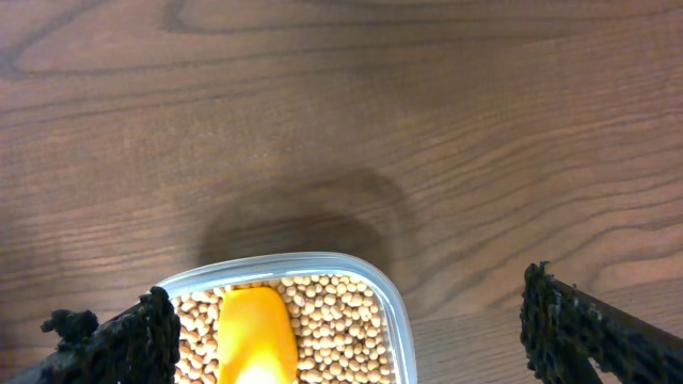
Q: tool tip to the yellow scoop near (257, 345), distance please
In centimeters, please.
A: 10.4 centimeters in a straight line.
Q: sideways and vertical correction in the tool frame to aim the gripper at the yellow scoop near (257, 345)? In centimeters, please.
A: Shift 4.2 centimeters left and 7.6 centimeters down.
